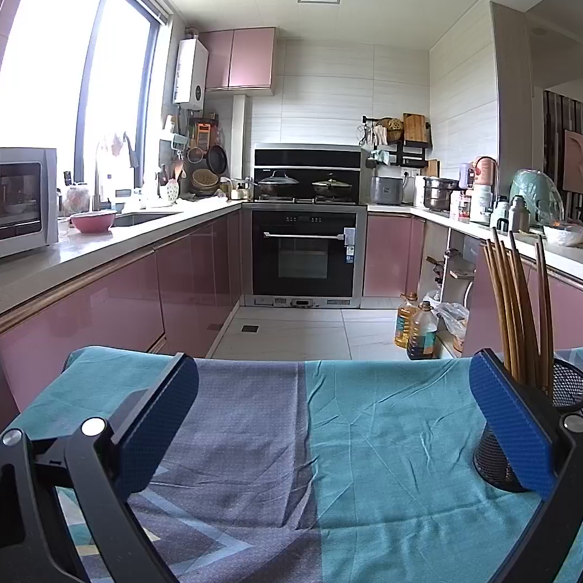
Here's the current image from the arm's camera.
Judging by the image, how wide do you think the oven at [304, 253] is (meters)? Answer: About 0.88 meters.
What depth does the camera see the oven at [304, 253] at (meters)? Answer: 2.46 meters from the camera.
